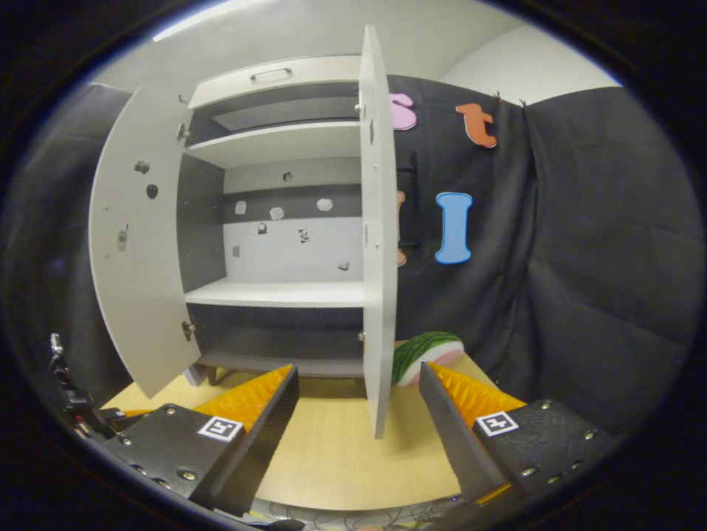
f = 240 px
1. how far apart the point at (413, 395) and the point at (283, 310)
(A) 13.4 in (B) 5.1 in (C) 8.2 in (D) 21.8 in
D
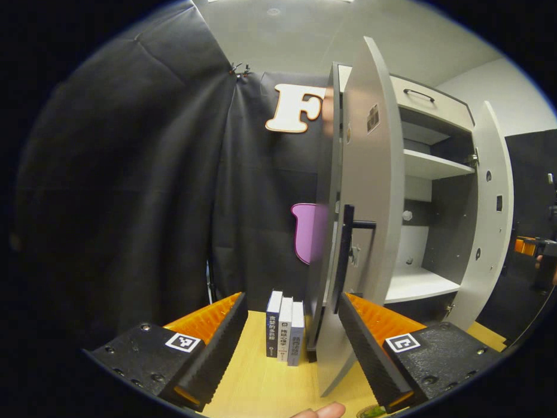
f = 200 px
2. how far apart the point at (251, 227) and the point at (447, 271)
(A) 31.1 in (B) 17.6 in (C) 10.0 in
A
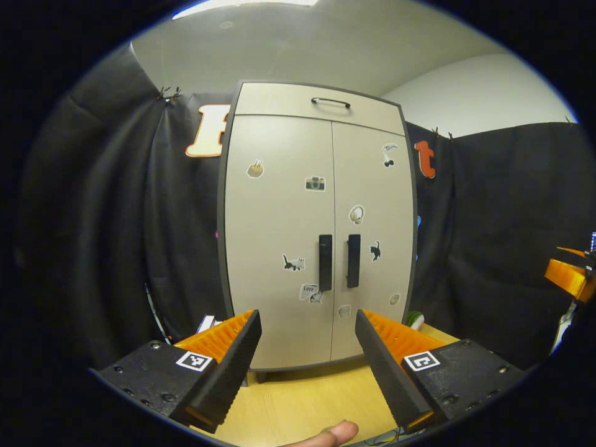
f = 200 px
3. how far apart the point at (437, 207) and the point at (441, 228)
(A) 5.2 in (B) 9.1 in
A
